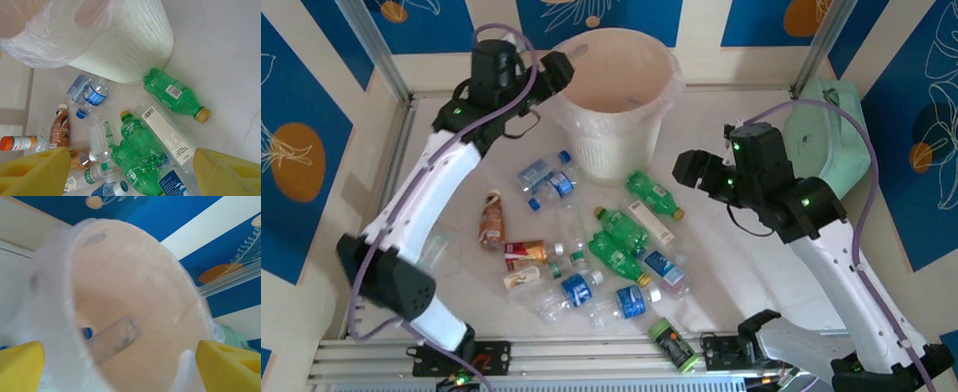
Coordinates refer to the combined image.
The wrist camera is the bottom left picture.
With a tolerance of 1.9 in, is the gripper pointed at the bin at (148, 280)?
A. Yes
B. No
B.
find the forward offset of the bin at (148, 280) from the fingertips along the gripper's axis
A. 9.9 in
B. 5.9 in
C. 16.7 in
A.
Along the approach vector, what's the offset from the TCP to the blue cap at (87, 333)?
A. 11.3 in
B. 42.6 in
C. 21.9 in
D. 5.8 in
A.
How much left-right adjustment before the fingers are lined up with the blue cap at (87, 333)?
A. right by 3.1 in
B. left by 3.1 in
B.
